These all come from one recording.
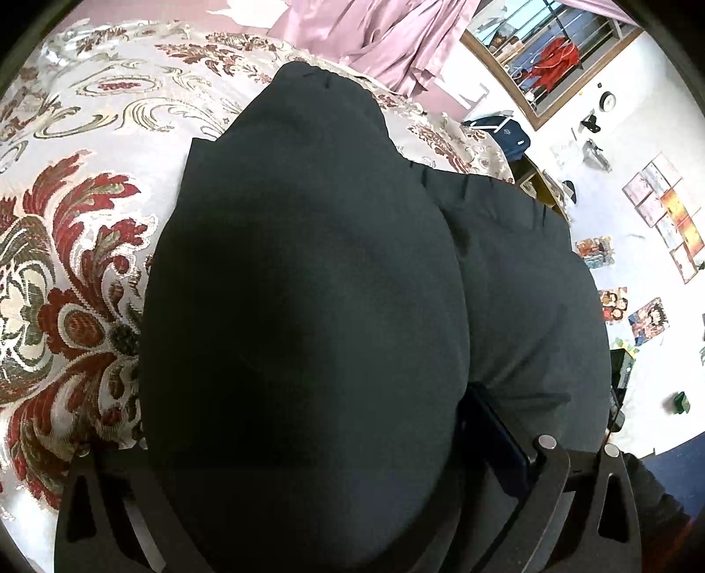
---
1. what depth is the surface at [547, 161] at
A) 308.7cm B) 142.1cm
B)
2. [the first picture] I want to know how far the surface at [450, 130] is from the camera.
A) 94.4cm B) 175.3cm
A)
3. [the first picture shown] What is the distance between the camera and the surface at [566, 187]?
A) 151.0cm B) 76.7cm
A)
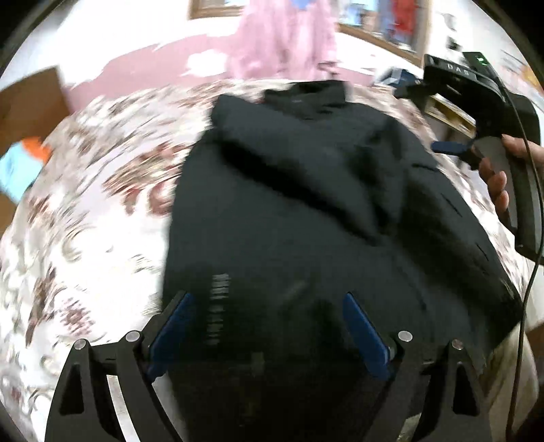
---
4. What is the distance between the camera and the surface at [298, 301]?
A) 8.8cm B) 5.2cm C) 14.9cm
C)
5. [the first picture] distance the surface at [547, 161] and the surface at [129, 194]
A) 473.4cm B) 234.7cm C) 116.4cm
B)
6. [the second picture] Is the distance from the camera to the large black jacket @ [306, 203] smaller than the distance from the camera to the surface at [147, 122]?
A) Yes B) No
A)
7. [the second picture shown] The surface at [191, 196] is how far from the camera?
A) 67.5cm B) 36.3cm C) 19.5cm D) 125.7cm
C)
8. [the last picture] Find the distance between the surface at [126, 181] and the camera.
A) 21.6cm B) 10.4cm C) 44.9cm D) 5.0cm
A)
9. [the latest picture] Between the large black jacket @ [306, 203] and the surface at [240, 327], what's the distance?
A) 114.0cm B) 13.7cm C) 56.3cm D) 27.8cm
B)
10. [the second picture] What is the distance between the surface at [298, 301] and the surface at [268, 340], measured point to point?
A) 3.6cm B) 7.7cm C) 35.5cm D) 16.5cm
A)
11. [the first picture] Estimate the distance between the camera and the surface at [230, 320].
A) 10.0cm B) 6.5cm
B)
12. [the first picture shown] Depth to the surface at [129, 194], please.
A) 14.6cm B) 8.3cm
B)
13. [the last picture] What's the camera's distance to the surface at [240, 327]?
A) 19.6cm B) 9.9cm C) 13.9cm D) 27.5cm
C)
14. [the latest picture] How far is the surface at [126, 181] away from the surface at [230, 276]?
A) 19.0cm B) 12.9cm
A)
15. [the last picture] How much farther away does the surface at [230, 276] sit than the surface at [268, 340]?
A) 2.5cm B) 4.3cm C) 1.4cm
A)
